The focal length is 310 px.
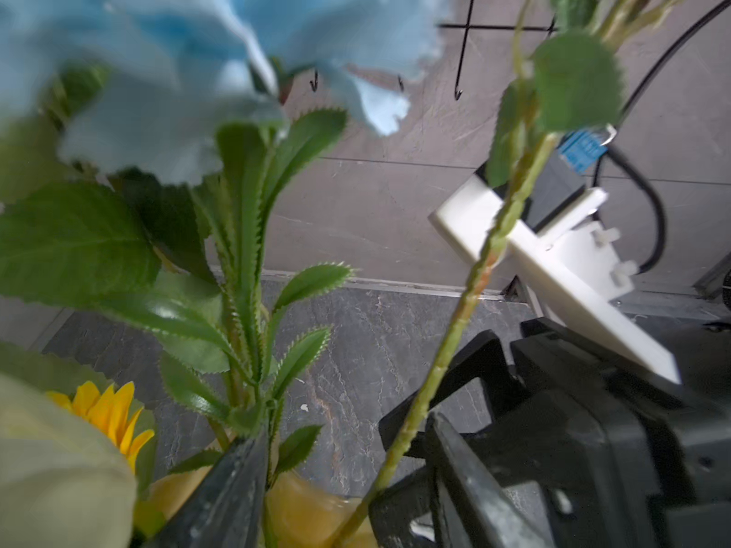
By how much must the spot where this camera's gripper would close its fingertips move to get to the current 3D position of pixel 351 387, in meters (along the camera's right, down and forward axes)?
(-0.014, 0.090, 0.305)

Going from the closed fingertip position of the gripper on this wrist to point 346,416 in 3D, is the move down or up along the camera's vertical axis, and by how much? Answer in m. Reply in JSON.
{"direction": "down", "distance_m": 0.114}

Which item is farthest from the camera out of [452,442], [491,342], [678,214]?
[678,214]

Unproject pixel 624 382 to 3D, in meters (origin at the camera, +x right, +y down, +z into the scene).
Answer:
(0.082, 0.032, 0.105)

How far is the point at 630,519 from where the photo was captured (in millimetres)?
85

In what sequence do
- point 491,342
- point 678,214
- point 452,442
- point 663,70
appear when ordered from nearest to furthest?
point 452,442, point 491,342, point 663,70, point 678,214

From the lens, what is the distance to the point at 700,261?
49.2 centimetres

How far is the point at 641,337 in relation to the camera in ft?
0.35

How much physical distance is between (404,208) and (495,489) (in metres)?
0.42

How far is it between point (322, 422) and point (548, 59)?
0.38 m

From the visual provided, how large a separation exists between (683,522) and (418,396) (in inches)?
2.67

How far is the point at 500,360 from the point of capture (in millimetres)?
153

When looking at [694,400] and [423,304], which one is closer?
[694,400]

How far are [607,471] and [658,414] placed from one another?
2.0 centimetres

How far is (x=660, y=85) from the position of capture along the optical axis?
33.9cm

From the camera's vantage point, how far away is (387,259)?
0.54m

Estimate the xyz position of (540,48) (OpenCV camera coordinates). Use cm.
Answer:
(4.0, -4.9, 7.2)

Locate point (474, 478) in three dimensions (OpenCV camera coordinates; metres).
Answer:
(0.024, 0.042, 0.071)

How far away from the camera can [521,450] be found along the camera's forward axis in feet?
0.30

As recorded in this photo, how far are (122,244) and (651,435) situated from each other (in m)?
0.15

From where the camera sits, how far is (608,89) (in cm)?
6.3

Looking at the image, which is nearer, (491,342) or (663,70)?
(491,342)

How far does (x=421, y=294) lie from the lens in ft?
1.70

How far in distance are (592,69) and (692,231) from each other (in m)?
0.57

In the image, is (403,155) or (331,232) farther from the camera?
(331,232)

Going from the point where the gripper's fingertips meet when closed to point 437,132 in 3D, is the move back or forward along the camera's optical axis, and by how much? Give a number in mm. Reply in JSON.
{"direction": "forward", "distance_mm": 285}

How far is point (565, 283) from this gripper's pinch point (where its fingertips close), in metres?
0.09
